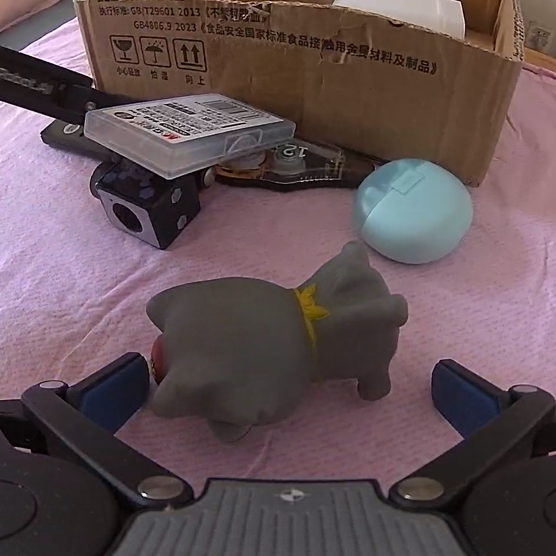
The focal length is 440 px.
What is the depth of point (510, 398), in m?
0.090
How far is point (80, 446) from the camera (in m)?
0.064
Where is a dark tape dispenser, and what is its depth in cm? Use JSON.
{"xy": [301, 160], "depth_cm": 21.3}
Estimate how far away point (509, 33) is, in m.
0.205
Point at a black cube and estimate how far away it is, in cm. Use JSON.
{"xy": [154, 207], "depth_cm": 16.9}
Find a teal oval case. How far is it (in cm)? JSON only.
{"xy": [413, 213], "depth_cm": 17.7}
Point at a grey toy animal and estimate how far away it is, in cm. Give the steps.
Position in the image: (272, 344)
Edge pixels: (259, 279), (292, 410)
Size in the image = √((292 - 259)² + (410 - 279)²) = 135 px
Physical size ≈ 3.6 cm
Depth = focal length × physical size / size in the image = 440 × 3.6 / 135 = 11.7 cm
